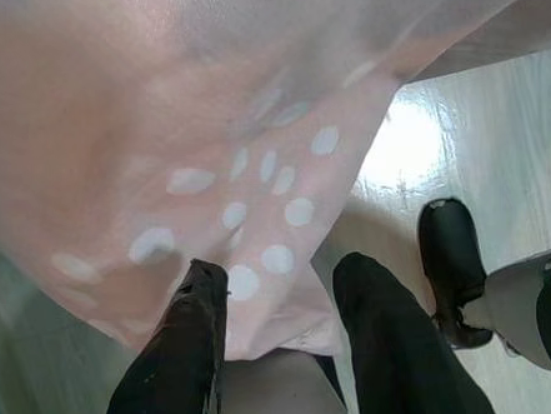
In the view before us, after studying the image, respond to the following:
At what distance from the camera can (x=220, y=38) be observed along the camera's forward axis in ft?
0.34

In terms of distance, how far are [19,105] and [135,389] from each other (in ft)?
0.20

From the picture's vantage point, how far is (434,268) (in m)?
0.65

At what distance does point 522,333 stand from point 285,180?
0.32 m

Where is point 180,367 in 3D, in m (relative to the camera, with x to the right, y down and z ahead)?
(-0.014, 0.023, 0.071)

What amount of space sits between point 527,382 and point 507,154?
30.8 cm

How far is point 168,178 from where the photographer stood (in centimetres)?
13.3

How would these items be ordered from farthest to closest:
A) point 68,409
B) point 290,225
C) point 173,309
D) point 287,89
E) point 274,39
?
point 68,409 → point 290,225 → point 287,89 → point 274,39 → point 173,309

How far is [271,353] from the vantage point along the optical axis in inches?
9.40

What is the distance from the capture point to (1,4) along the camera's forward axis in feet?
0.27

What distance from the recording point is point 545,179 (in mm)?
664

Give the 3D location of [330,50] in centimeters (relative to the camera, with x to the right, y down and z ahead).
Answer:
(1.4, -4.1, 13.6)

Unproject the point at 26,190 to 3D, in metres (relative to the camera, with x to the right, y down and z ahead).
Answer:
(-0.059, -0.004, 0.115)

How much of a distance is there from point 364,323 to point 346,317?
1.0 cm

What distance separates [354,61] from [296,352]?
0.15m

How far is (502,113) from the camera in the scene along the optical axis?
25.44 inches

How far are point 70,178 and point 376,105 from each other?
0.15 m

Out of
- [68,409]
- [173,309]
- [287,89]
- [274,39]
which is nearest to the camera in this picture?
[173,309]

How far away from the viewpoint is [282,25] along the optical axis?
110 mm

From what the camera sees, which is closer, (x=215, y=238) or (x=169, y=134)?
(x=169, y=134)

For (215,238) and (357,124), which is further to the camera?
(357,124)

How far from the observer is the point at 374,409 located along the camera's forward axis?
0.08 m

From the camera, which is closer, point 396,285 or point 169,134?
point 396,285
